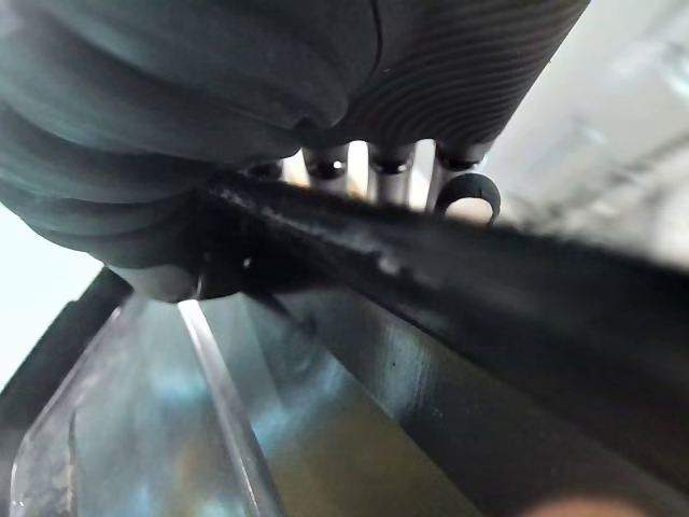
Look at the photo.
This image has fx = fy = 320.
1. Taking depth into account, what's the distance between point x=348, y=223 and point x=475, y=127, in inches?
1.7 inches
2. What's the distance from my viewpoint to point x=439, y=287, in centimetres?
7.0 centimetres
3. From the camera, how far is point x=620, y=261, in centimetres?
7.0 centimetres
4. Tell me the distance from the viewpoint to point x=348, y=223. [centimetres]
7.7 centimetres
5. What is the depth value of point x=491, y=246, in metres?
0.072 metres
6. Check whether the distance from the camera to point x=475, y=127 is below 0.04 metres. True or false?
False
